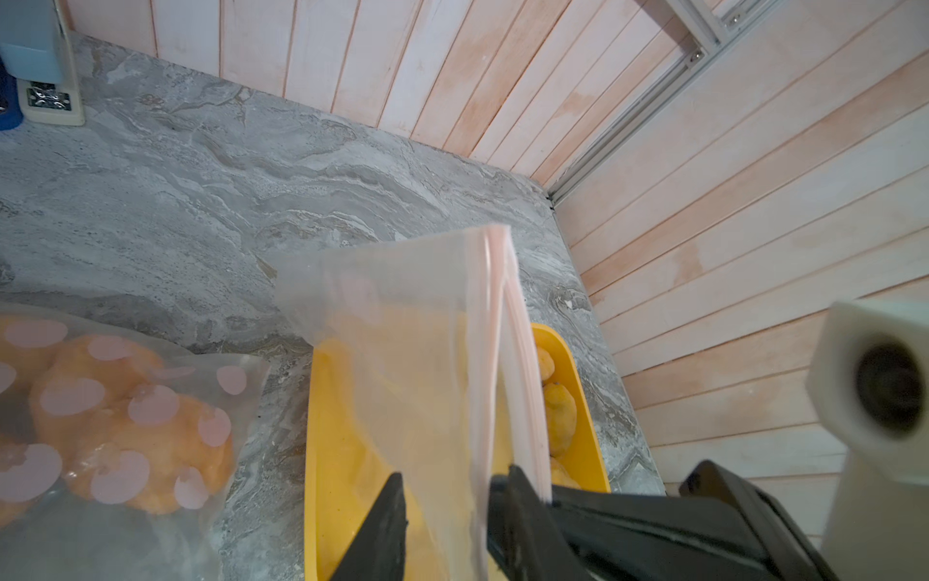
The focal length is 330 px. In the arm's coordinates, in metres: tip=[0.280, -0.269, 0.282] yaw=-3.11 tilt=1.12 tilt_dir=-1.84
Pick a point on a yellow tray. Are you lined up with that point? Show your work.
Yellow tray: at (343, 465)
Spot straight below the gripper: (456, 481)
Error right in the image ≈ 0.028 m, after correcting for the viewing angle (in raw pixels, the point is left of the landing spot)
Error up in the image ≈ 0.031 m
Image right, in the arm's axes = (cos(yaw), sin(yaw)) = (cos(-3.11), sin(-3.11)) = (-1.000, -0.032)
Image up, in the arm's axes = (-sin(yaw), cos(yaw)) = (0.032, -1.000)
Move = error right · image right + error up · image up = 0.028 · (-1.000, -0.032) + 0.031 · (0.032, -1.000) = (-0.027, -0.032) m
Target = tip + move = (0.280, -0.269) + (-0.027, -0.032) = (0.253, -0.301) m
Length of the move = √((-0.027)² + (-0.032)²) = 0.042 m
Lined up (within 0.02 m)? 0.042 ≥ 0.02, so no
